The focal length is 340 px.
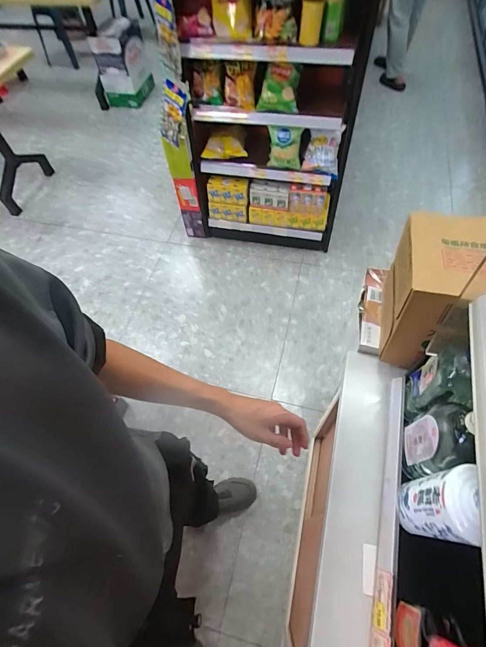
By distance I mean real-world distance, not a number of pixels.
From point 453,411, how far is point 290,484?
1.021 meters

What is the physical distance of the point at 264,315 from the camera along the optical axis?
1.657m

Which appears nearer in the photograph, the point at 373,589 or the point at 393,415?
the point at 373,589

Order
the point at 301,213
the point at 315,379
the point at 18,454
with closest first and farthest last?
the point at 18,454 → the point at 315,379 → the point at 301,213

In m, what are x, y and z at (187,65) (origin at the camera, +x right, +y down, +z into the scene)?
(-0.193, -0.893, 1.178)

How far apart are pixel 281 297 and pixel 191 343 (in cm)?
52.5

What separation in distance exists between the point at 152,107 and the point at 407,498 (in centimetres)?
275.6

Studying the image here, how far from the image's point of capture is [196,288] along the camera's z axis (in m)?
1.834

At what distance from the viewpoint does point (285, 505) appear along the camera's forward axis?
129.5 cm

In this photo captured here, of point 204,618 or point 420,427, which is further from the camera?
point 204,618

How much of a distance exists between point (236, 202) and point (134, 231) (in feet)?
2.299

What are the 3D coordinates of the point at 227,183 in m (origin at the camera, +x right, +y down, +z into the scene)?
(-0.074, -0.677, 1.643)

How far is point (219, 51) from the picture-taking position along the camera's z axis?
1135 millimetres

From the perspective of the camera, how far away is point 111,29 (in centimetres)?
214.3

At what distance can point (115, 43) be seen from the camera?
2.181 meters

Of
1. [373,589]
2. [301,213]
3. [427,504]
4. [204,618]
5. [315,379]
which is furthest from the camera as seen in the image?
[301,213]

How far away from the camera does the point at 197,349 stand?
1607 mm

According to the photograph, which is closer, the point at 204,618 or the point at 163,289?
the point at 204,618

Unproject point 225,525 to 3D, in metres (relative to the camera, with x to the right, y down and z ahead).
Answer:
(-0.064, 0.758, 1.275)

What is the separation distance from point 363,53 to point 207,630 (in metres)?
2.120

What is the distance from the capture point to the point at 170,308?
1761 mm

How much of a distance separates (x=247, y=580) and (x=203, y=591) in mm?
157

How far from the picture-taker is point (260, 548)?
4.035ft
